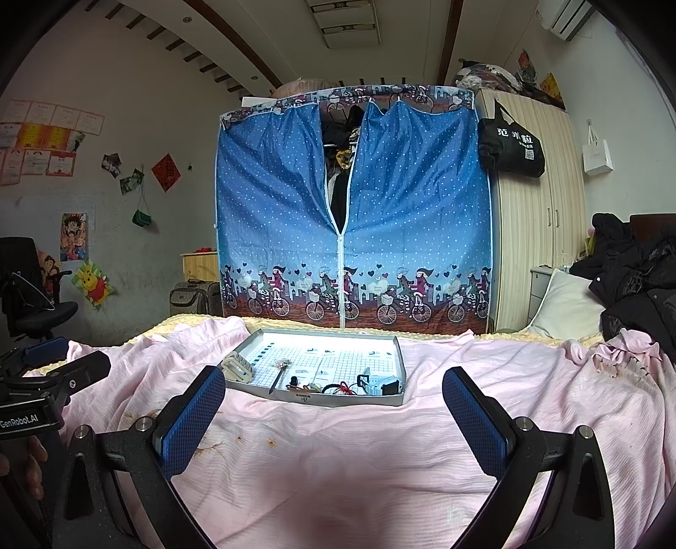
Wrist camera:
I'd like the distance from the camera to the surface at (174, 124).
Around 2.02m.
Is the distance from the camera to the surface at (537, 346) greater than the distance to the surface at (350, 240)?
No.
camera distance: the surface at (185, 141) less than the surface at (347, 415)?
No.
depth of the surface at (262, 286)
Around 1.39m.
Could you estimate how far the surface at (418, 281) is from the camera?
Around 1.19m.
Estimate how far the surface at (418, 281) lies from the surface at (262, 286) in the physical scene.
Around 0.82m.
